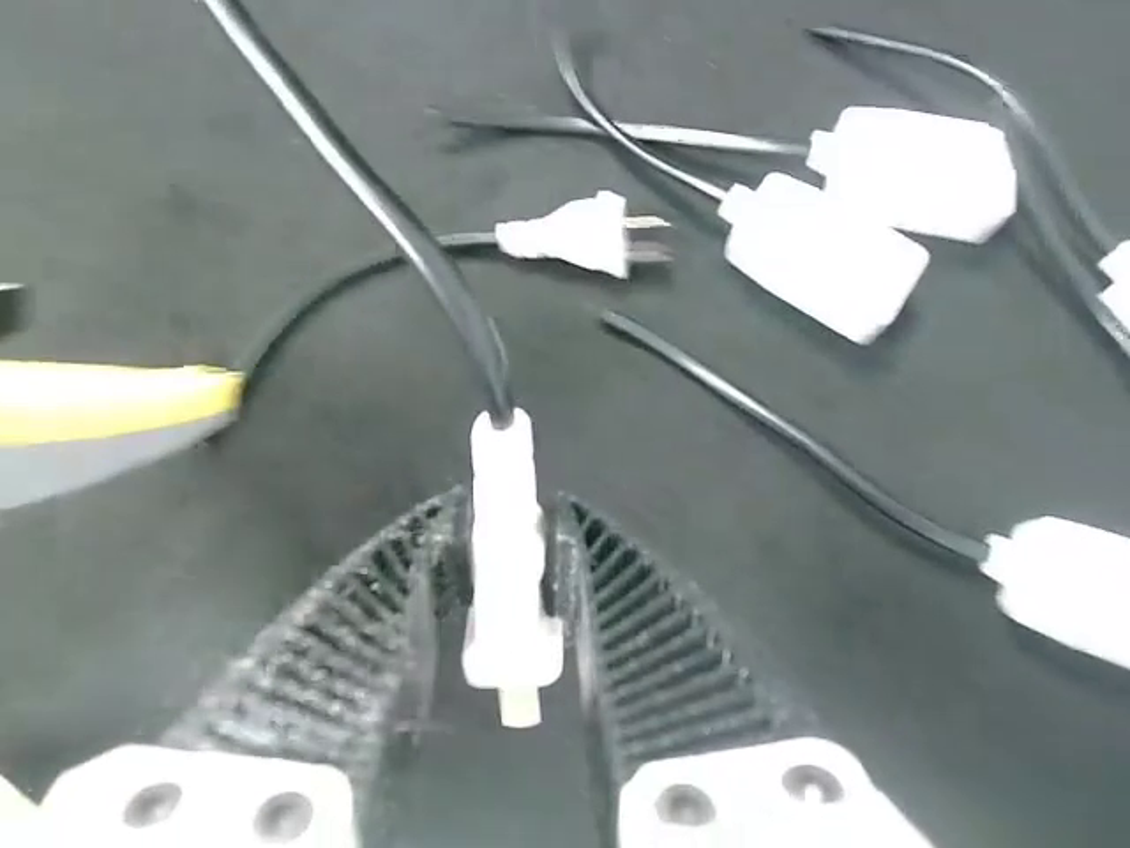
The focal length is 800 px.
Comparing the black bench at (161, 177) with the white plug at (507, 566), the nearer to the camera is the white plug.
Width-wise, the sockets at (821, 264) comes in at 0.03m.
Physically, the sockets at (821, 264) is about 0.06m in length.
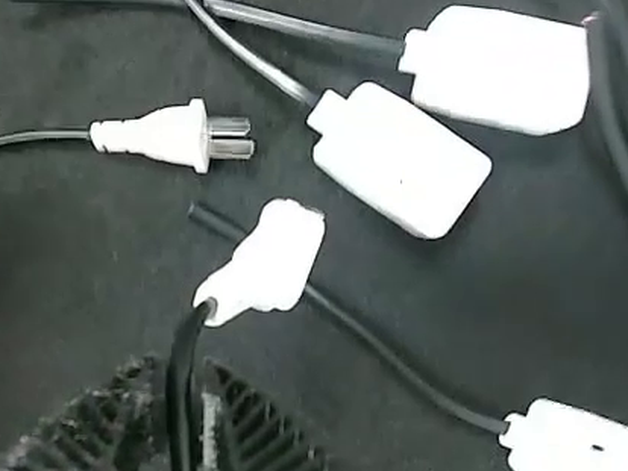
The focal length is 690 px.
Width-wise, the socket at (401, 156) comes in at 0.03m.
Physically, the socket at (401, 156) is about 0.06m in length.
